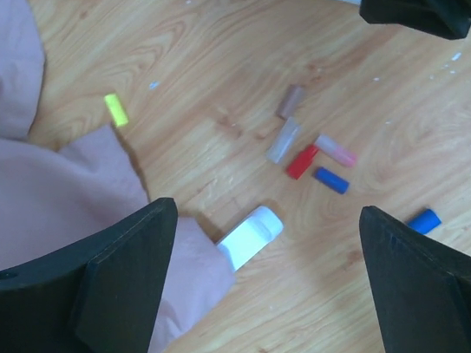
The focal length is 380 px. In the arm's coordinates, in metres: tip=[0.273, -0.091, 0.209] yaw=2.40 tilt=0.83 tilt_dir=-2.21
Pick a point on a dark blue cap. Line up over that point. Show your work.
Dark blue cap: at (326, 176)
Going straight down, the gripper lands at: (291, 174)
Error right in the picture ≈ 0.032 m
Error up in the picture ≈ -0.001 m
Picture right, in the arm's axes = (cos(yaw), sin(yaw)) = (cos(2.40), sin(2.40)) = (-0.737, 0.675)
Picture up, in the arm's axes = (-sin(yaw), cos(yaw)) = (-0.675, -0.737)
Move = error right · picture right + error up · picture up = 0.032 · (-0.737, 0.675) + (-0.001) · (-0.675, -0.737) = (-0.023, 0.022) m
Target = tip + move = (0.273, -0.091) + (-0.023, 0.022) = (0.250, -0.069) m
Distance to move = √((-0.023)² + 0.022²) = 0.032 m
Lined up before moving (within 0.02 m)? 0.032 ≥ 0.02, so no
